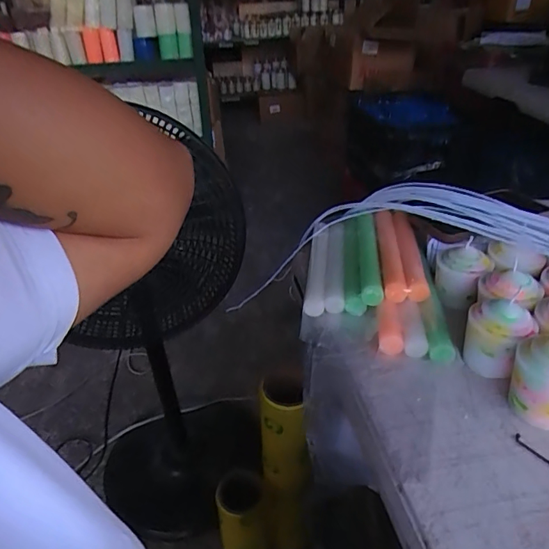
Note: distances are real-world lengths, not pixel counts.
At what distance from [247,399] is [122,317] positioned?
0.58m

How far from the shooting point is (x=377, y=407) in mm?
401

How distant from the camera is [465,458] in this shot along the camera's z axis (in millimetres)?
356

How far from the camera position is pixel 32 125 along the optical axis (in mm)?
200

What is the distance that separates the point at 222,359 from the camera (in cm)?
159.3

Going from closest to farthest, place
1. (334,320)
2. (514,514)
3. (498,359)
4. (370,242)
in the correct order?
(514,514)
(498,359)
(334,320)
(370,242)

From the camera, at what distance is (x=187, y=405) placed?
131.0 centimetres

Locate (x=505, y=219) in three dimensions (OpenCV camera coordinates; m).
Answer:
(0.251, -0.060, 0.500)

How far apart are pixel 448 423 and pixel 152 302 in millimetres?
606

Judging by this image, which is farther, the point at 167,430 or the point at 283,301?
the point at 283,301

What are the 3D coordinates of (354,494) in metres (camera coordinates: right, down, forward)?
(0.136, 0.375, 0.786)

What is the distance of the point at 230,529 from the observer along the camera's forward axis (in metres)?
0.81

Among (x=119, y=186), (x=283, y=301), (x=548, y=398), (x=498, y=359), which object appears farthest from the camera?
(x=283, y=301)

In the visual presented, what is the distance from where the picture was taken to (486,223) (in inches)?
20.19

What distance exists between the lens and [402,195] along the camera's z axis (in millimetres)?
584

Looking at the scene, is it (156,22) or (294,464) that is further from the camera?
(156,22)

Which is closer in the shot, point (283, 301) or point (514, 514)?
point (514, 514)

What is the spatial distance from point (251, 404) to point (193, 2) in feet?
4.89

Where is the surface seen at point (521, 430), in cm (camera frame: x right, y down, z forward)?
(19.9, 12.6, 37.3)

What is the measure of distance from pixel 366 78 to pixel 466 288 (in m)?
2.07

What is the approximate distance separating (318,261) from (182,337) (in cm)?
118.8

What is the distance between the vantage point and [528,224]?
48.4 centimetres

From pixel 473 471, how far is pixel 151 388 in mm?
1277
